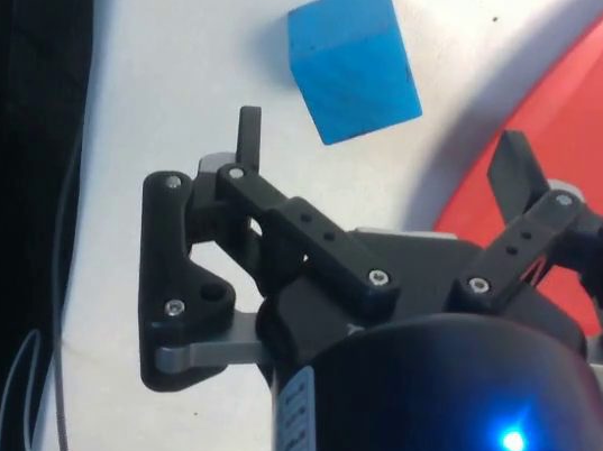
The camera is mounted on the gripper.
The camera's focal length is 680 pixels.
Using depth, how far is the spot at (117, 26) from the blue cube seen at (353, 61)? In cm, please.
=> 12.5 cm
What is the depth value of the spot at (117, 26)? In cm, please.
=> 34.0 cm
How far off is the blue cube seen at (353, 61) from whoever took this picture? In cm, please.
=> 30.0 cm
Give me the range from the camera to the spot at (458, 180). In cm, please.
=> 41.4 cm
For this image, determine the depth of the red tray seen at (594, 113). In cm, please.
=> 38.1 cm
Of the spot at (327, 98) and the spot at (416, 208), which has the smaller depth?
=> the spot at (327, 98)
